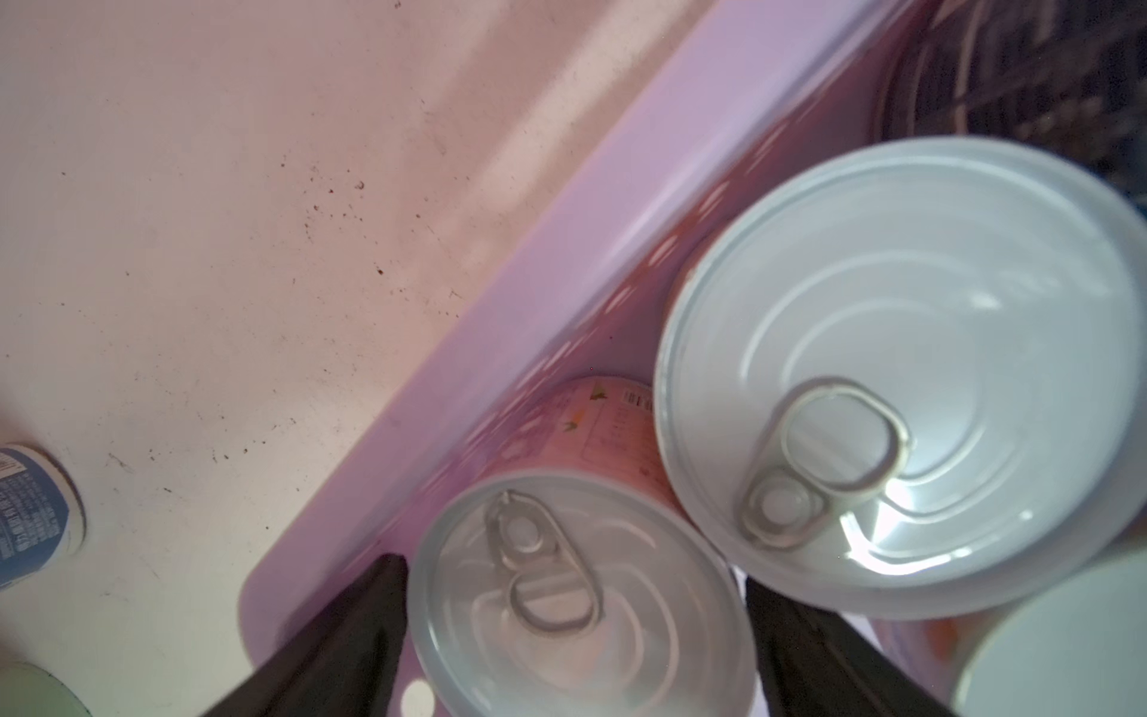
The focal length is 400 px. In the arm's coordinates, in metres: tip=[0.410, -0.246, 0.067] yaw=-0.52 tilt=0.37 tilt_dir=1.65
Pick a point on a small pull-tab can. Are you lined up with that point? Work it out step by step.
Small pull-tab can: at (620, 652)
Going straight down, the gripper lands at: (575, 579)
Offset right in the image ~ 0.012 m
Offset up in the image ~ -0.008 m
Image right, in the arm's axes = (cos(yaw), sin(yaw)) = (cos(-0.52), sin(-0.52)) = (0.868, -0.497)
Image up, in the arm's axes = (-sin(yaw), cos(yaw)) = (0.497, 0.868)
Move = offset right * image right + offset up * image up = 0.012 * (0.868, -0.497) + (-0.008) * (0.497, 0.868) = (0.006, -0.013) m
New position = tip + move = (0.410, -0.246) + (0.006, -0.013) = (0.416, -0.259) m
Distance to move = sqrt(0.006**2 + (-0.013)**2) = 0.014 m
Lined up (within 0.02 m)? 0.014 < 0.02, so yes
